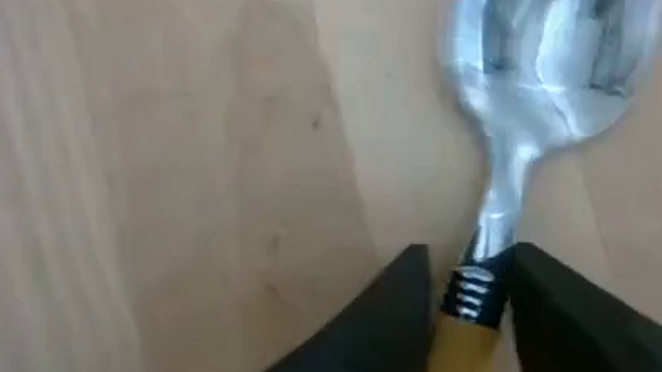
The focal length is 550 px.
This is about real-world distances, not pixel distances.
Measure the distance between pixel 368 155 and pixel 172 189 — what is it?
1.38 inches

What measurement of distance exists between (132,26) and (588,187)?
0.091 meters

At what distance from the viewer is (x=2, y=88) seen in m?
0.105

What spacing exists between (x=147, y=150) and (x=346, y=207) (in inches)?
1.46

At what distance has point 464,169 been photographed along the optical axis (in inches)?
3.94

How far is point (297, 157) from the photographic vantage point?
10.1cm

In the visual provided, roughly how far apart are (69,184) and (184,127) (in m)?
0.022

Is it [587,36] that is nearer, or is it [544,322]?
[544,322]

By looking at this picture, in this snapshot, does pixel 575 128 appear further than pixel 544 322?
Yes

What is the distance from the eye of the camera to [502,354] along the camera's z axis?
100 millimetres

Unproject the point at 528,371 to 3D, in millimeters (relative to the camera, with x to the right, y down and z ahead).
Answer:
(33, 31, 87)

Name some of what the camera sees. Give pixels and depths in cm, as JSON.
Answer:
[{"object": "spoon", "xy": [555, 19], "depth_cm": 10.2}]

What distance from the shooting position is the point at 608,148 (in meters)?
0.101

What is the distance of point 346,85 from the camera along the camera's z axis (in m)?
0.102

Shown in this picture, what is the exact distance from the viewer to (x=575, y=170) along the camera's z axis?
100mm

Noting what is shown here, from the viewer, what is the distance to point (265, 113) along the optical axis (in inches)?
4.01

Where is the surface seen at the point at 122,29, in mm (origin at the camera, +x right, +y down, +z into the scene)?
(-38, -29, 105)

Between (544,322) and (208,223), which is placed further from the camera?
(208,223)
